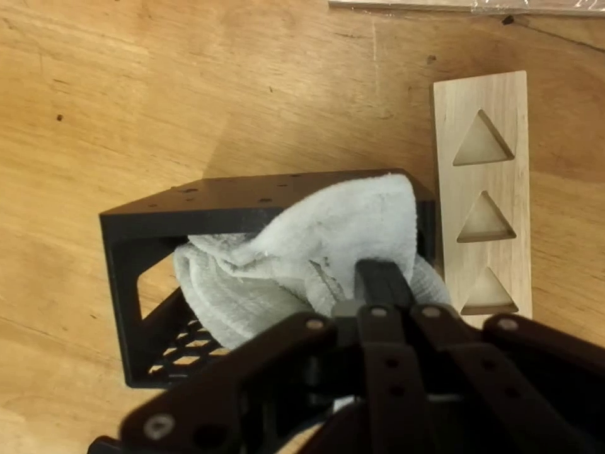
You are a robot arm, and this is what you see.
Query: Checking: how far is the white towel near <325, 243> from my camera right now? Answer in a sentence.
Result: The distance from the camera to the white towel near <325, 243> comes out to 6.8 inches.
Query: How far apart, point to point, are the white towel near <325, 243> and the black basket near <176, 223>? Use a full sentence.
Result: Taking depth into account, the white towel near <325, 243> and the black basket near <176, 223> are 2.6 inches apart.
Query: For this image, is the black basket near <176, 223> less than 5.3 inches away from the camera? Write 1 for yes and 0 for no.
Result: 0
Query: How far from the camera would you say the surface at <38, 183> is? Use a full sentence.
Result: The photo places the surface at <38, 183> at a depth of 13.0 inches.
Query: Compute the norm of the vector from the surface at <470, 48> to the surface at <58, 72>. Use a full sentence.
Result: The distance from the surface at <470, 48> to the surface at <58, 72> is 10.6 inches.
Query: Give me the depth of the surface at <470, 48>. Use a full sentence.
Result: In this image, the depth of the surface at <470, 48> is roughly 11.1 inches.
